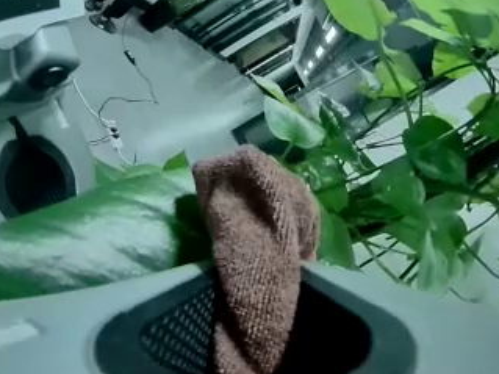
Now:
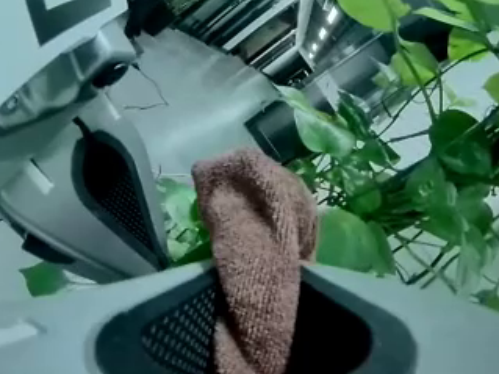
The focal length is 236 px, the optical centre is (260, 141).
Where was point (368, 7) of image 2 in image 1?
[356, 12]
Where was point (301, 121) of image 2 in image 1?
[270, 108]
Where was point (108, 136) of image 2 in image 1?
moved
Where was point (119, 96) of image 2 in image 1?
[109, 86]
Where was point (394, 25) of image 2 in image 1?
[380, 34]
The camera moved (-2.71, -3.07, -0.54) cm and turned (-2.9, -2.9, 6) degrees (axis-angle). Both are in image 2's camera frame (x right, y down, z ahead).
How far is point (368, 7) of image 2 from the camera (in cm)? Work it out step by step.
In image 1: (356, 12)
Lens distortion: too large to triangulate
Depth ≈ 37.6 cm
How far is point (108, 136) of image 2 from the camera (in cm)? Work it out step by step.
In image 1: it moved, so can't triangulate
Depth ≈ 11.1 cm
